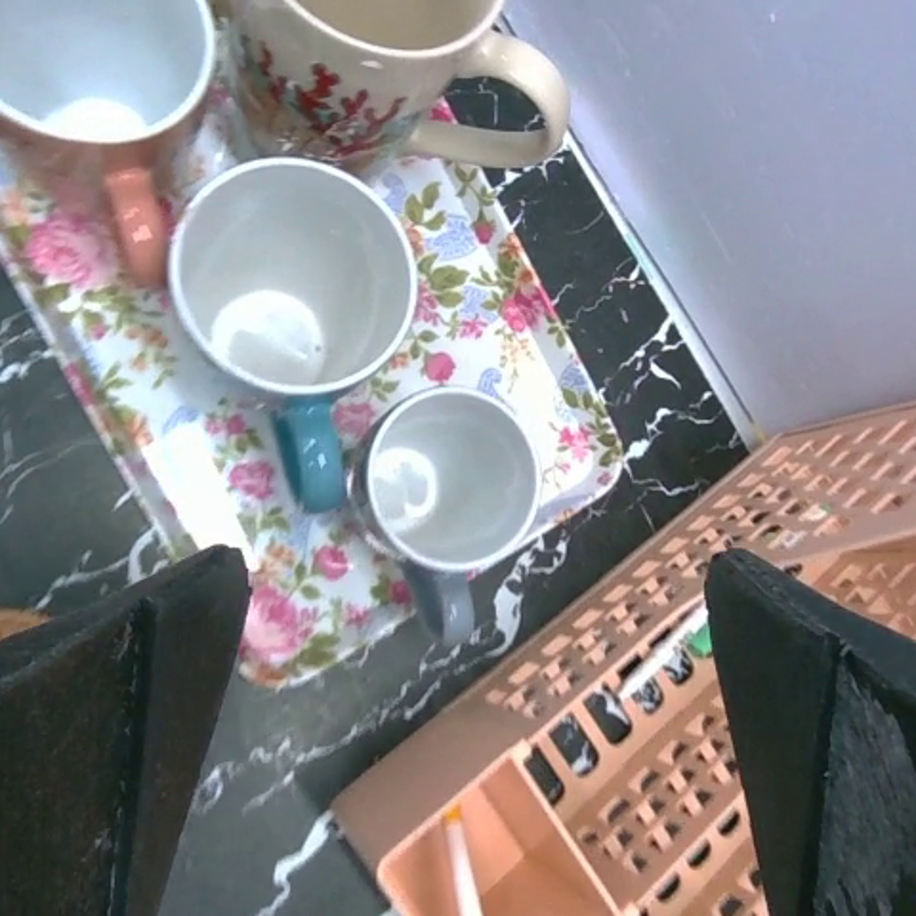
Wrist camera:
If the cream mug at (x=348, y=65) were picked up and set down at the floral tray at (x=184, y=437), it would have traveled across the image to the left.
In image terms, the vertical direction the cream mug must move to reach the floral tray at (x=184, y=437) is down.
